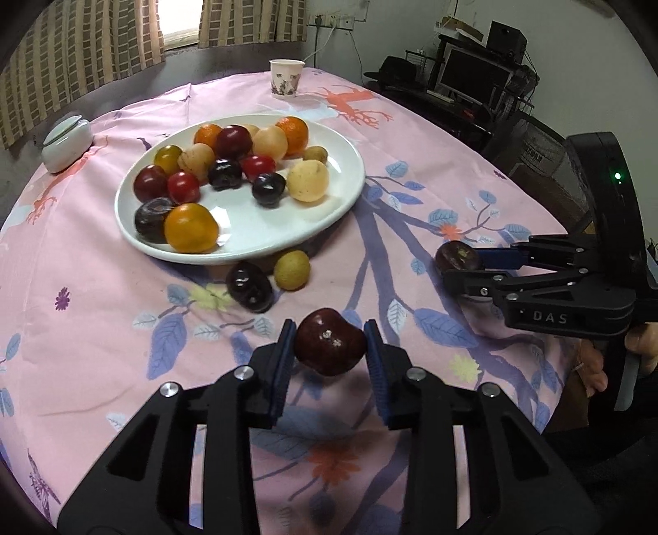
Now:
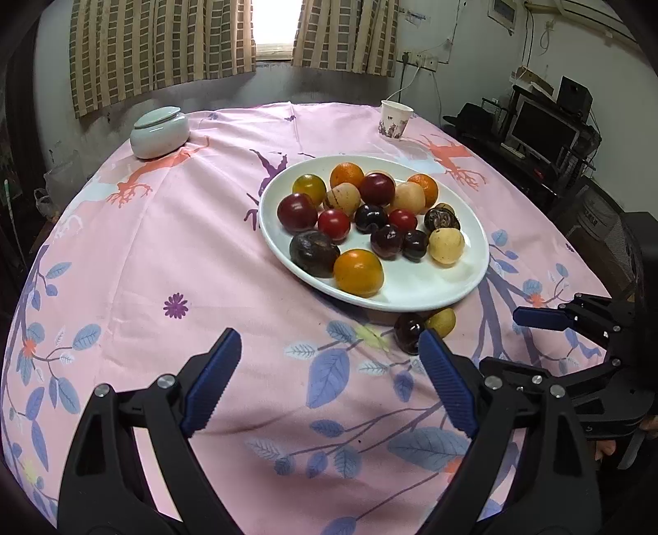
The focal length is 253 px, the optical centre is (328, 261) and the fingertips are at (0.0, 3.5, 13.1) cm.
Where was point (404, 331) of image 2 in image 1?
[233, 285]
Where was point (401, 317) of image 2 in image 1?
[233, 268]
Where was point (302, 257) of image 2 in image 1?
[138, 227]
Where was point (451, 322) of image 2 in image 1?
[300, 267]
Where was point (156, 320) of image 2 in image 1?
[50, 316]
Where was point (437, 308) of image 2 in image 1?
[279, 251]
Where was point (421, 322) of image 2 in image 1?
[263, 274]
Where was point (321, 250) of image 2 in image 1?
[155, 214]
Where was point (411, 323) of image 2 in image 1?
[239, 273]
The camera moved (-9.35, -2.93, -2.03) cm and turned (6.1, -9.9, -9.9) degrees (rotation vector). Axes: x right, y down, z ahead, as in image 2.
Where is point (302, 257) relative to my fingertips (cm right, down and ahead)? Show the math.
Same point in image 1: (138, 227)
Lens distortion: too large to triangulate
Depth by eye ~ 20.1 cm
Right of the camera = (x - centre x) * depth / focal length = (302 - 328) * 20.1 / 253 = -2.1 cm
Down from the camera = (y - centre y) * depth / focal length = (257 - 261) * 20.1 / 253 = -0.3 cm
From the fingertips = (right, down, depth) - fingertips = (-2.1, -0.3, 20.1) - (0.0, 3.5, 13.1) = (-2.1, -3.8, 7.0) cm
Would the fingertips close on that exact spot? no
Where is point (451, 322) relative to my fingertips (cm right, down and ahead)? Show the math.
Same point in image 1: (300, 267)
Lens distortion: too large to triangulate
Depth by eye ~ 18.9 cm
Right of the camera ~ 10.2 cm
Down from the camera ~ 5.1 cm
From the fingertips = (right, down, depth) - fingertips = (10.2, 5.1, 18.9) - (0.0, 3.5, 13.1) = (10.2, 1.6, 5.8) cm
Would the fingertips close on that exact spot? no
